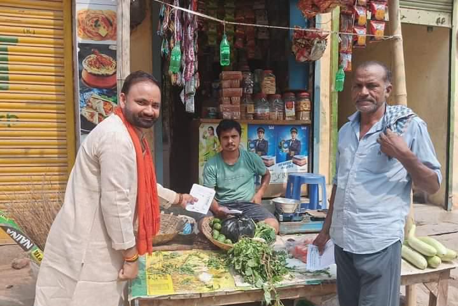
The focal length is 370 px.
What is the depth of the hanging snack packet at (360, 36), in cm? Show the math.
Edges: (359, 26), (359, 46)
True span ~ 24.8 cm
Span in the image = 46 - 26 = 20 px
Distance = focal length * true span / span in the image = 370 * 24.8 / 20 = 458.8 cm
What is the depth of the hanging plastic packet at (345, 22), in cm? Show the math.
Edges: (346, 13), (346, 32)
True span ~ 23.9 cm
Span in the image = 32 - 13 = 19 px
Distance = focal length * true span / span in the image = 370 * 23.9 / 19 = 465.4 cm
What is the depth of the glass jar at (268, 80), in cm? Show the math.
Edges: (267, 69), (268, 94)
True span ~ 34.4 cm
Span in the image = sqrt((268 - 267)**2 + (94 - 69)**2) = 25 px
Distance = focal length * true span / span in the image = 370 * 34.4 / 25 = 509.1 cm
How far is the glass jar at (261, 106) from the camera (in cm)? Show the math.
Edges: (262, 93), (262, 119)
True span ~ 36.4 cm
Span in the image = 119 - 93 = 26 px
Distance = focal length * true span / span in the image = 370 * 36.4 / 26 = 518.0 cm
